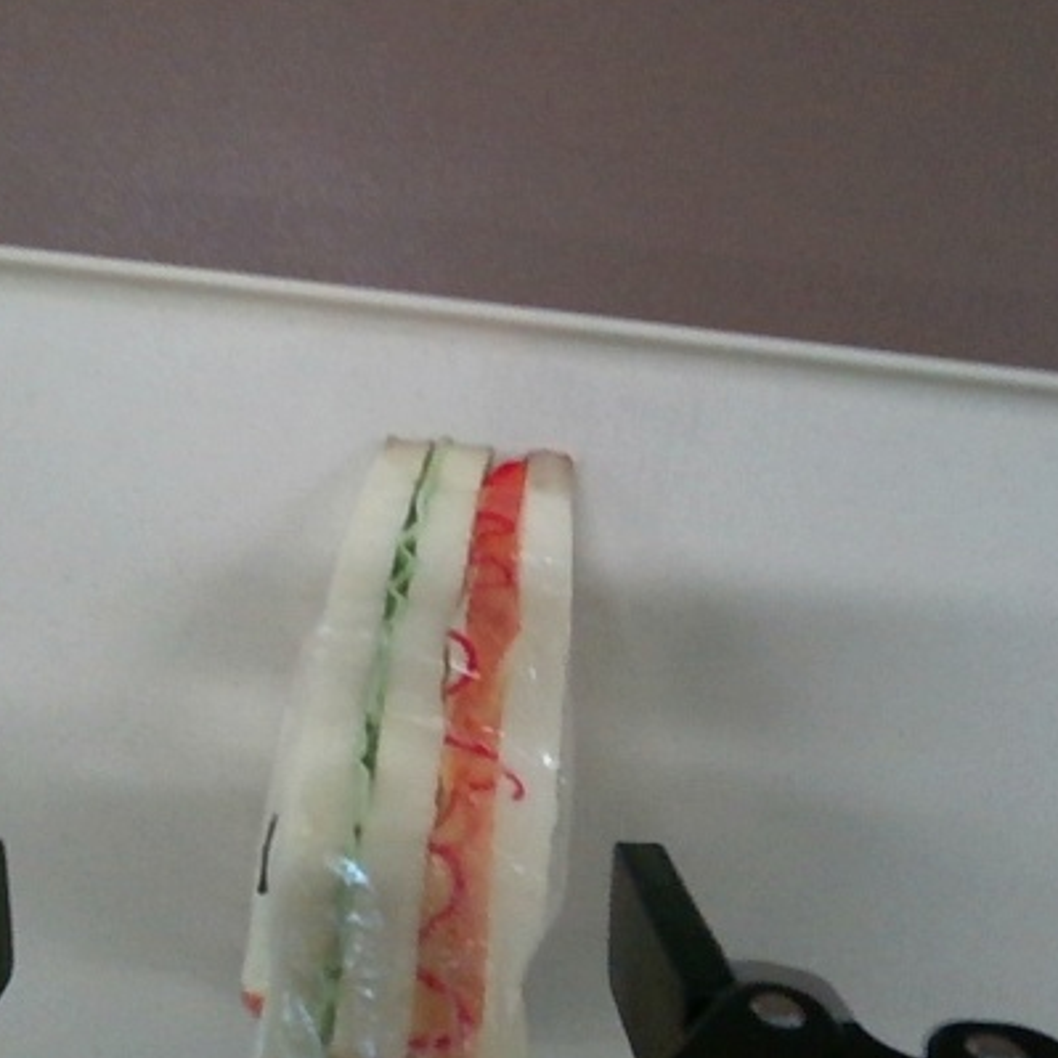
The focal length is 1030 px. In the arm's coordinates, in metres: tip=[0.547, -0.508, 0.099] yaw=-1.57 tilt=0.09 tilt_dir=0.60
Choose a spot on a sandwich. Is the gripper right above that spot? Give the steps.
Sandwich: at (414, 810)
Going straight down, the gripper lands at: (319, 851)
Error right in the picture ≈ 0.015 m
Error up in the picture ≈ 0.006 m
Picture right, in the arm's axes = (cos(yaw), sin(yaw)) = (cos(-1.57), sin(-1.57)) = (0.001, -1.000)
Picture up, in the arm's axes = (-sin(yaw), cos(yaw)) = (1.000, 0.001)
Move = error right · picture right + error up · picture up = 0.015 · (0.001, -1.000) + 0.006 · (1.000, 0.001) = (0.006, -0.015) m
New position = tip + move = (0.547, -0.508) + (0.006, -0.015) = (0.553, -0.523) m
Length of the move = √(0.006² + (-0.015)²) = 0.016 m
Lined up (within 0.02 m)? 0.016 < 0.02, so yes
